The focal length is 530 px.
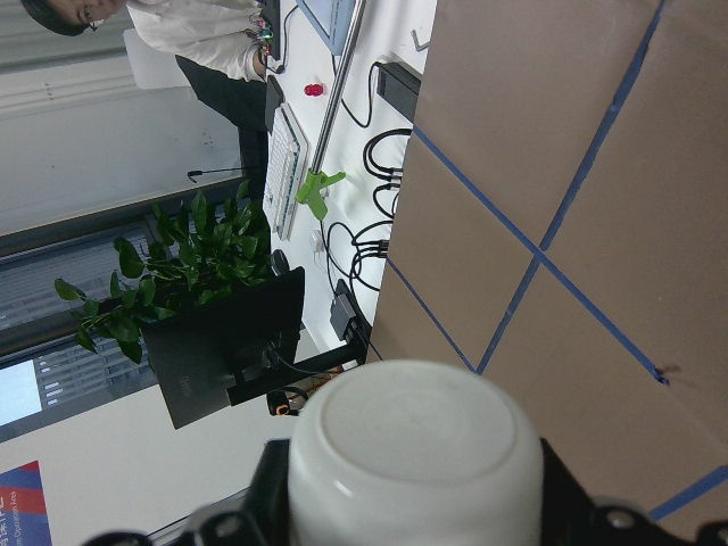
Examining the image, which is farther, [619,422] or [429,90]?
[429,90]

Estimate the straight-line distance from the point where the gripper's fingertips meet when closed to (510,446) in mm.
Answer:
54

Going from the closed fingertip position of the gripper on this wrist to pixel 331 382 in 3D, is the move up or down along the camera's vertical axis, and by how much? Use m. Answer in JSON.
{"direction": "up", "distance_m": 0.031}

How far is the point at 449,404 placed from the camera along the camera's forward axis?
0.415 ft

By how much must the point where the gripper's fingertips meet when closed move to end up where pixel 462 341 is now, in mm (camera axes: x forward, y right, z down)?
(561, 115, 38)

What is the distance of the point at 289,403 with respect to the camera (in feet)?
4.535

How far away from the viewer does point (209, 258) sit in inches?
114.41

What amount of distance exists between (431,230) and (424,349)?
0.220m

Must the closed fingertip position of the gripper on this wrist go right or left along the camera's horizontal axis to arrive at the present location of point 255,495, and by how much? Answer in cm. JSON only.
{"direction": "left", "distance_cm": 3.7}

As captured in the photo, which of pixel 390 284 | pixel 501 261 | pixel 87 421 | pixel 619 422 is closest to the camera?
pixel 619 422

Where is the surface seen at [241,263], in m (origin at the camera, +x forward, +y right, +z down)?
(2.872, -0.701, -0.036)

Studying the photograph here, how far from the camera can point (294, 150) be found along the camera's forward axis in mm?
1168

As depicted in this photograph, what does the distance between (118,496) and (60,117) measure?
2219mm

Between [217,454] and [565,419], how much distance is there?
6.960ft

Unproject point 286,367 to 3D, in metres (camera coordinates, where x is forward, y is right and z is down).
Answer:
(1.184, -0.189, 0.220)

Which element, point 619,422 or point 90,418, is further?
point 90,418

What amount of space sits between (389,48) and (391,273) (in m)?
0.339

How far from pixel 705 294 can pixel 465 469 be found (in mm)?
371

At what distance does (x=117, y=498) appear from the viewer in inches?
87.70

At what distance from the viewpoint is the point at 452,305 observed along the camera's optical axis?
715mm

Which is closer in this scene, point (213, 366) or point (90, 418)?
point (213, 366)

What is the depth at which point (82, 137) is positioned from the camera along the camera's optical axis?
128.17 inches

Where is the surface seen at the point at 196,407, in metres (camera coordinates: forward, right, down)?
(1.211, -0.400, 0.317)

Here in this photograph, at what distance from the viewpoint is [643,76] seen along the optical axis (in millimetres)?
384

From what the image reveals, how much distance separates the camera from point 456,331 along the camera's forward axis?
0.729 metres

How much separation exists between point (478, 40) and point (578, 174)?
0.554 ft

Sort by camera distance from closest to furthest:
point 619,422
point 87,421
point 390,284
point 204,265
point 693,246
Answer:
point 693,246 → point 619,422 → point 390,284 → point 87,421 → point 204,265
